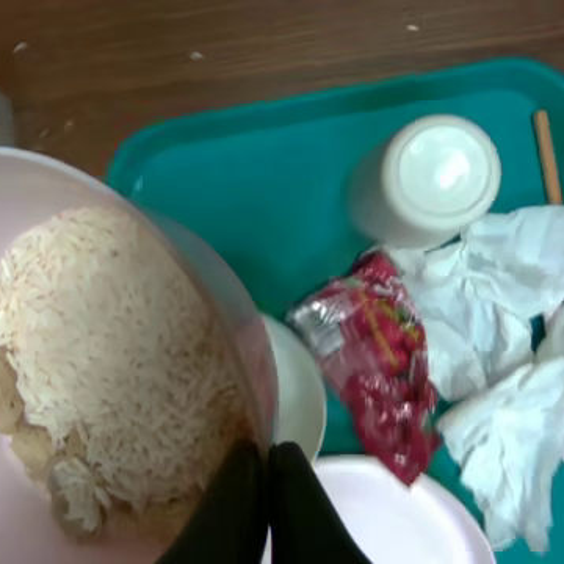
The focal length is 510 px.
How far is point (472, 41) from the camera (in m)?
0.321
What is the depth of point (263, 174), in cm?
33.0
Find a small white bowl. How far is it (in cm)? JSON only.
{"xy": [301, 420], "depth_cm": 28.5}
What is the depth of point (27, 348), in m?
0.147
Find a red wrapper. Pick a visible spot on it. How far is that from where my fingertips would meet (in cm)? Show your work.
Where the fingertips would meet: at (260, 463), depth: about 9.5 cm
Red wrapper: at (356, 323), depth: about 30.9 cm
Ahead = object depth - fingertip depth = 30.9 - 9.5 = 21.4 cm
Right of the fingertips: about 5.6 cm
Down from the fingertips: about -1.0 cm
Total distance = sqrt(ahead^2 + right^2 + down^2) = sqrt(21.4^2 + 5.6^2 + (-1.0)^2) = 22.1 cm
